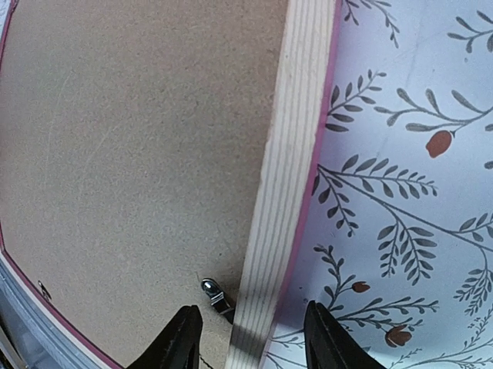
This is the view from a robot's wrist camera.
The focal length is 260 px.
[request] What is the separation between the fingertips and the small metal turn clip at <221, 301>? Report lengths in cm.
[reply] approximately 1.7 cm
